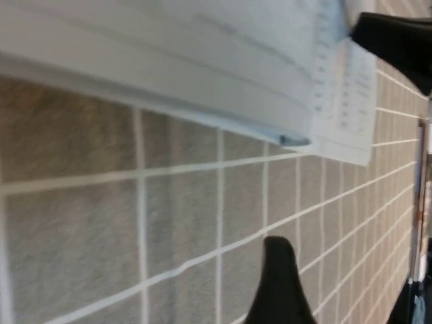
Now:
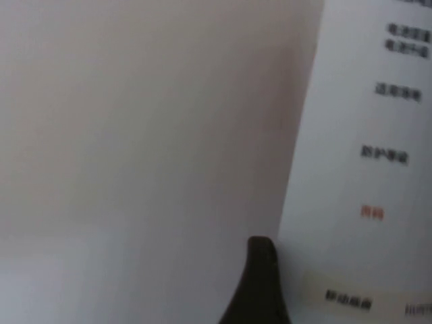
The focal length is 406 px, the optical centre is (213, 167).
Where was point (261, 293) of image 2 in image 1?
on the gripper
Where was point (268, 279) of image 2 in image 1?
on the gripper
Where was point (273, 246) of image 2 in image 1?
on the gripper
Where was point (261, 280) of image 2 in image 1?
on the gripper
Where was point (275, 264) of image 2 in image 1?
on the gripper
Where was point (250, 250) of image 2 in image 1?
on the gripper
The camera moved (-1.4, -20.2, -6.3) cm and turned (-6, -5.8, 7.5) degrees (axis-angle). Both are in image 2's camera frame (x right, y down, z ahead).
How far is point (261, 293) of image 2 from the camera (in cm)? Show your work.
Same point in image 1: it moves with the camera, so can't triangulate
Depth ≈ 8.2 cm
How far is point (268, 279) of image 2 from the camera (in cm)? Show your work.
Same point in image 1: it moves with the camera, so can't triangulate
Depth ≈ 8.8 cm
